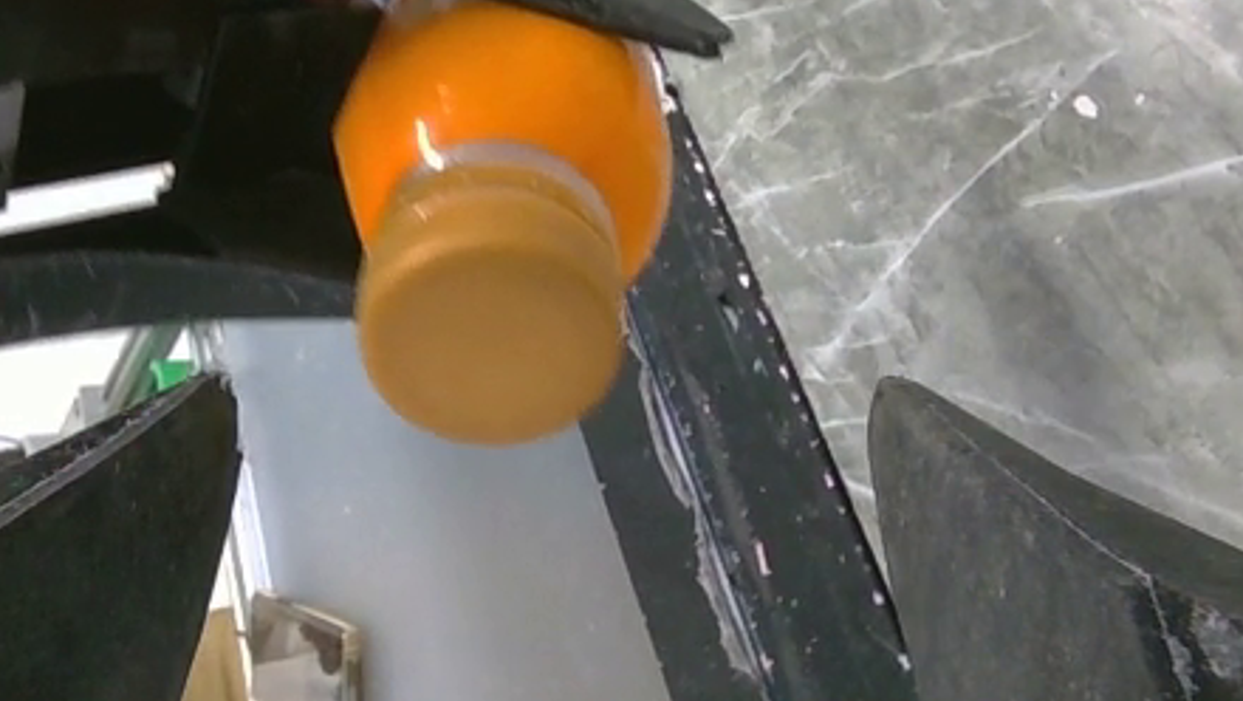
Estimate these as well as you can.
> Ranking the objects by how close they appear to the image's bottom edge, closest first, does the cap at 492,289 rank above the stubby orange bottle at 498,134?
Yes.
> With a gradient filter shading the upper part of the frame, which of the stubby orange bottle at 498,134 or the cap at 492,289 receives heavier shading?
The stubby orange bottle.
